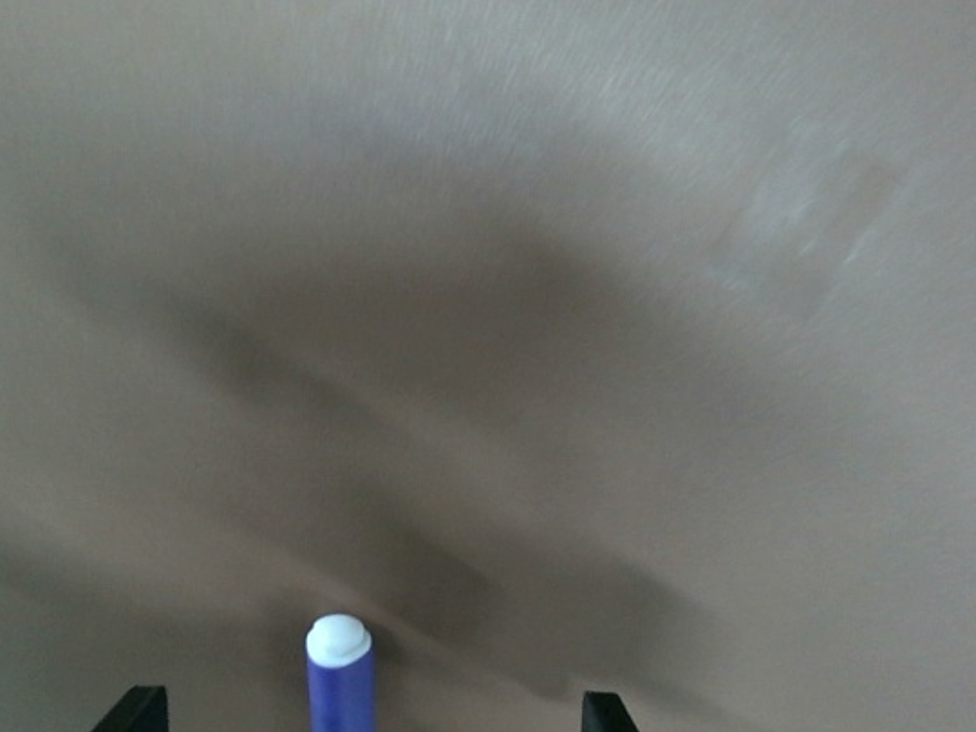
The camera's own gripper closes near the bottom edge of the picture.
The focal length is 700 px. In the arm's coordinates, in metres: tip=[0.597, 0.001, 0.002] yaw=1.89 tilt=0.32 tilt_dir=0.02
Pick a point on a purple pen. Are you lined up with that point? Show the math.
Purple pen: at (340, 658)
Where the gripper would land: (381, 688)
Offset right in the image ~ -0.008 m
Offset up in the image ~ 0.013 m
Image right, in the arm's axes = (cos(yaw), sin(yaw)) = (cos(1.89), sin(1.89)) = (-0.314, 0.949)
Image up, in the arm's axes = (-sin(yaw), cos(yaw)) = (-0.949, -0.314)
Move = offset right * image right + offset up * image up = -0.008 * (-0.314, 0.949) + 0.013 * (-0.949, -0.314) = (-0.010, -0.012) m
Goal = tip + move = (0.597, 0.001) + (-0.010, -0.012) = (0.587, -0.011) m
Distance to move = sqrt((-0.010)**2 + (-0.012)**2) = 0.016 m
Lined up (within 0.02 m)? 0.016 < 0.02, so yes
